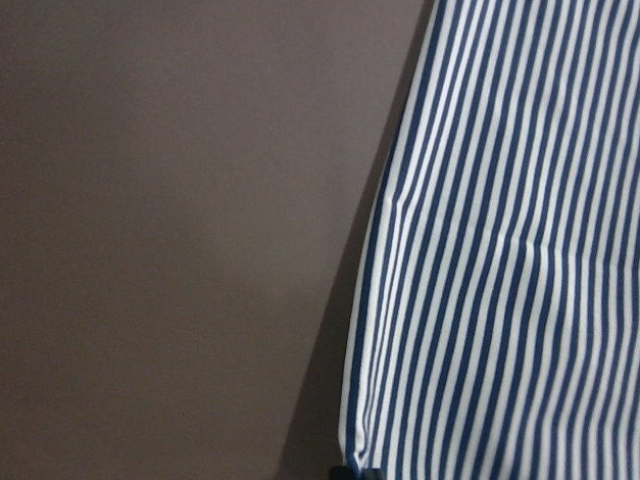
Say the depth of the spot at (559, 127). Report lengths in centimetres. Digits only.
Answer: 19.6
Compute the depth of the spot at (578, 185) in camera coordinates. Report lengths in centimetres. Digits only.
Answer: 19.8
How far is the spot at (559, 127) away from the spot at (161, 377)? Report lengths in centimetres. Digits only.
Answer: 18.3
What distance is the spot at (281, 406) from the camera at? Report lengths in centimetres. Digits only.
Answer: 16.8
